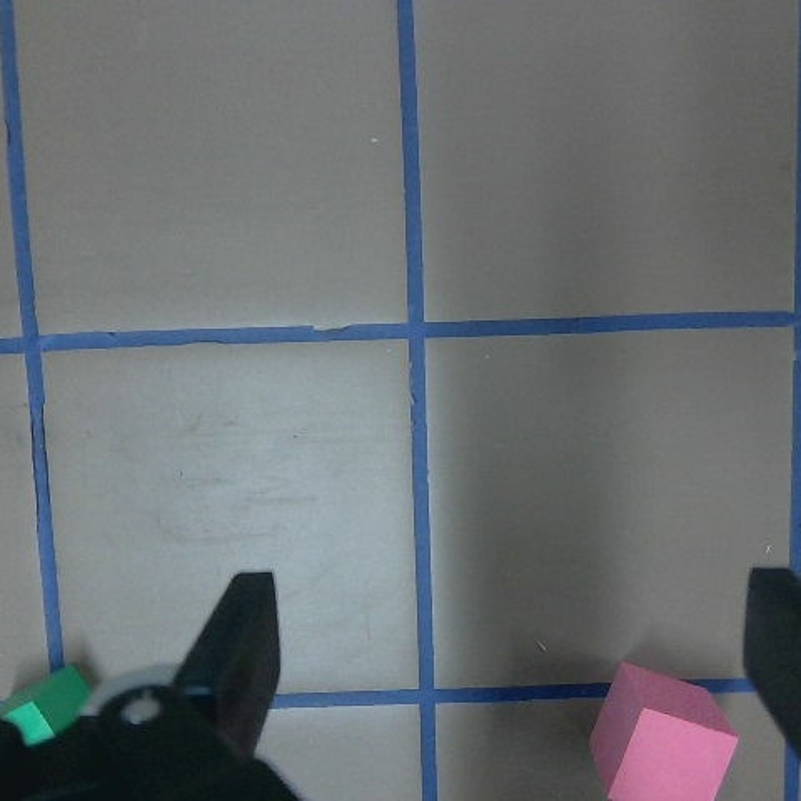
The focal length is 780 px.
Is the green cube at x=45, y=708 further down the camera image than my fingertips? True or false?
True.
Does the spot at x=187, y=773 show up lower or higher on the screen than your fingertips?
Lower.
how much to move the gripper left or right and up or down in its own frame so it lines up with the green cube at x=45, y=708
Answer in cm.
left: 26 and down: 20
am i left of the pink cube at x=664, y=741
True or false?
True.
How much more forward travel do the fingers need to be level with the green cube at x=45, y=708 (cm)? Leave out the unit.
26
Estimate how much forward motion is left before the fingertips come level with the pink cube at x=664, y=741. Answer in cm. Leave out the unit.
25
